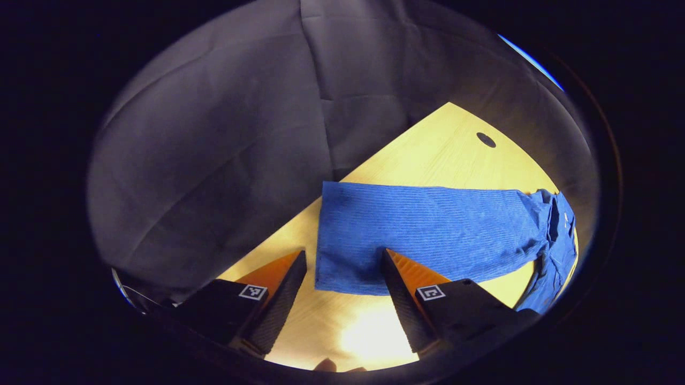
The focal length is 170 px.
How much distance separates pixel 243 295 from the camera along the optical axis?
64 mm

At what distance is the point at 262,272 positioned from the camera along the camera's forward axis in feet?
0.34

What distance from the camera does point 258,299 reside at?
6.4 cm

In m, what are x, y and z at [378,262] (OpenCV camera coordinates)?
(0.037, 0.074, 0.157)

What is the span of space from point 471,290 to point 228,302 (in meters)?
0.13

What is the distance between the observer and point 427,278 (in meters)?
0.09

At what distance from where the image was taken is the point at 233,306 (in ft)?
0.17

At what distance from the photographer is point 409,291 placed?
79 mm

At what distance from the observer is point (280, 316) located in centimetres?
7.2

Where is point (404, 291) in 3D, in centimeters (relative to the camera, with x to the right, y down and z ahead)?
(3.8, 6.5, 8.5)

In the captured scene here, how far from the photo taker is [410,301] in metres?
0.07
